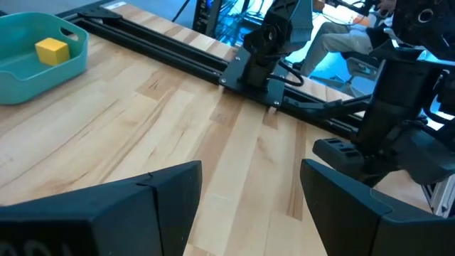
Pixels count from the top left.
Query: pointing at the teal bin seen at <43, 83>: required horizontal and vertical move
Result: About 265 mm to the left and 10 mm up.
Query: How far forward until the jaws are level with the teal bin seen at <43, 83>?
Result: 216 mm.
